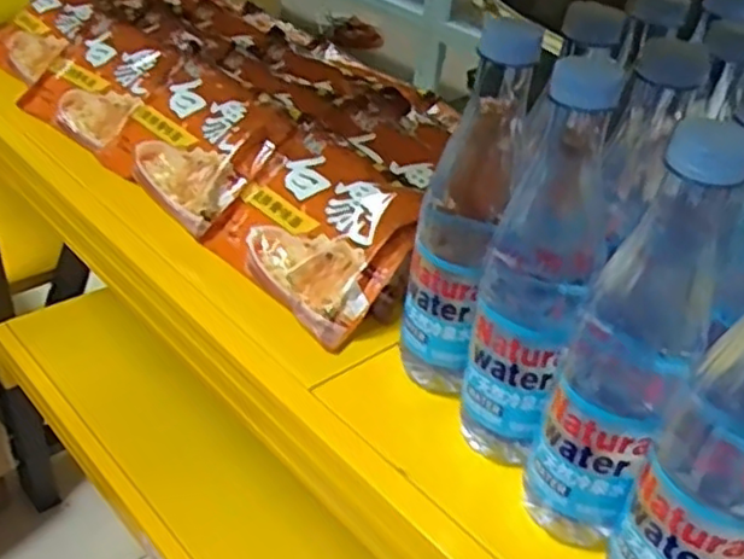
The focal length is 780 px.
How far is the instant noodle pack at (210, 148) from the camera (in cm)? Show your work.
Opposite edges: (243, 86), (150, 195)
Actual span ≈ 12.4 cm
Span in pixels = √((243 − 150)² + (195 − 86)²) = 143 px
Distance from the camera = focal length × actual span ÷ span in pixels = 780 × 12.4 ÷ 143 = 67.6 cm
